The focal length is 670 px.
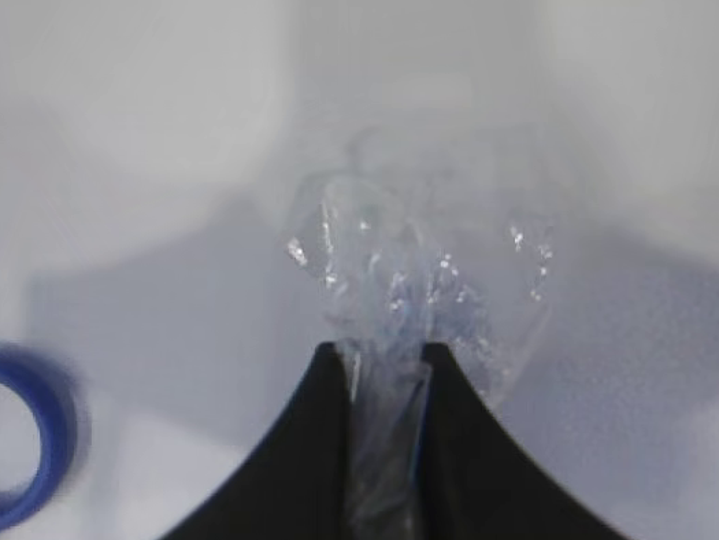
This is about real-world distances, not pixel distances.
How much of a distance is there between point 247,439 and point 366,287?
3.9 cm

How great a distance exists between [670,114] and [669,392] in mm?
54

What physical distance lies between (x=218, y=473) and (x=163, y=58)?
0.273 feet

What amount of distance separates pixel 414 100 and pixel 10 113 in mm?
81

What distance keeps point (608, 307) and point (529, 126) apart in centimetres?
3.9

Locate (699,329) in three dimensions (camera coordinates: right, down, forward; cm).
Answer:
(6.6, 1.1, 12.9)

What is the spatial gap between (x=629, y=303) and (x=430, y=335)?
0.129 ft

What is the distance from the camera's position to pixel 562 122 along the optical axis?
0.13 m

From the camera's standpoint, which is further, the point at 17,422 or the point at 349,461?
the point at 17,422

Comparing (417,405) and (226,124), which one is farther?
(226,124)

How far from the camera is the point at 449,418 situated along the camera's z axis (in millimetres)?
91

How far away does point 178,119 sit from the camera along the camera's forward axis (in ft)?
0.44

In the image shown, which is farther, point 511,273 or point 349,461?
point 511,273

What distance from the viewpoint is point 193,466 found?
0.451 feet

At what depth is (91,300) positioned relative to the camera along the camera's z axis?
0.14 m

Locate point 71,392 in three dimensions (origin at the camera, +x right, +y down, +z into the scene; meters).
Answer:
(-0.057, 0.024, 0.138)

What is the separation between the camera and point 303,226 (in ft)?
0.44

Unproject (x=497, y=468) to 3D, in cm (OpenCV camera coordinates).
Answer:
(1.6, 2.3, 8.0)

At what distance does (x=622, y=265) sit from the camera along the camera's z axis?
0.13 m

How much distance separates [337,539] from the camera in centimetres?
8.1

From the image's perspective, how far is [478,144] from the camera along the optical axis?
13.0cm
